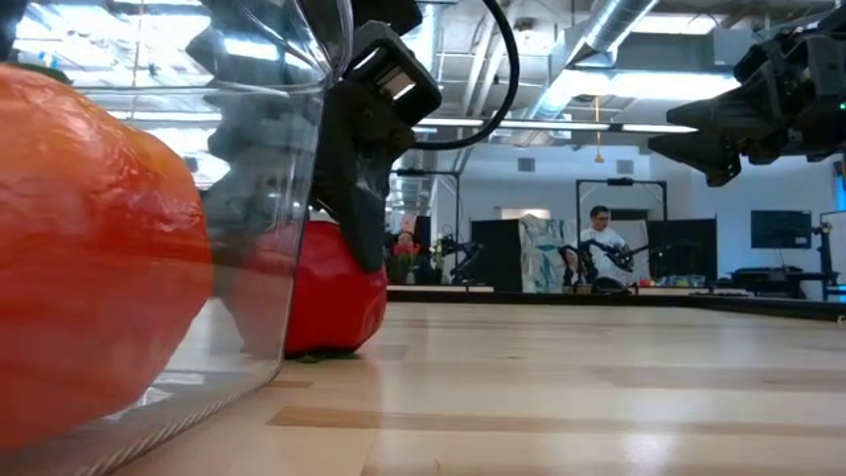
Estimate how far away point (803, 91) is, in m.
0.337
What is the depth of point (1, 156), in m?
0.389
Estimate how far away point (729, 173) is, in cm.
45.0
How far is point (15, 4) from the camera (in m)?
0.377
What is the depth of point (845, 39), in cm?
38.7
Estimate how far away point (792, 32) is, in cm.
37.4
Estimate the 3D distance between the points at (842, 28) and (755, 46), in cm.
7.4
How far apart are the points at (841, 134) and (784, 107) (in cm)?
7.5
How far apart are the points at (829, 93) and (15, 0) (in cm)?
66.0
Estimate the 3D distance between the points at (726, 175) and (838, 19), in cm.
15.9
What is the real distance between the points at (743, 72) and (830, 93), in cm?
13.5
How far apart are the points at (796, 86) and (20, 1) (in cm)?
65.4
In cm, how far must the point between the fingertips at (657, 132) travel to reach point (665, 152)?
3.4
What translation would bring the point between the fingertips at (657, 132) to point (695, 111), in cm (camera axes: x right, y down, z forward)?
1.2, -0.9, -4.0
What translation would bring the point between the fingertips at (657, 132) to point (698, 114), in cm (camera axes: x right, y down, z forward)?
1.3, -0.6, -4.1
